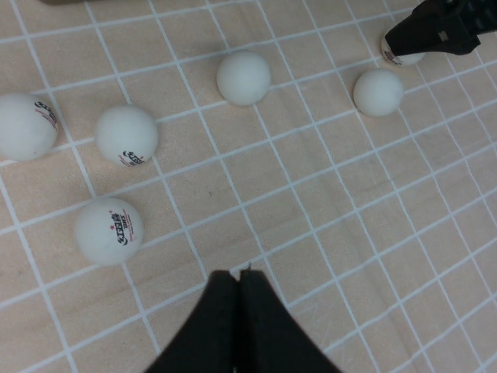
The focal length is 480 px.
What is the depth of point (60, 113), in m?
0.321
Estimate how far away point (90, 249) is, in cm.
27.5
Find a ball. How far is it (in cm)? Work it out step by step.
Pixel: (18, 121)
Edge pixels: (19, 93), (19, 160)
Apparent size = 160 − 93 = 67 px
True size ≈ 3.9 cm
Depth = focal length × true size ÷ apparent size = 480 × 3.9 ÷ 67 = 27.9 cm
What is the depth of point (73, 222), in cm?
30.5
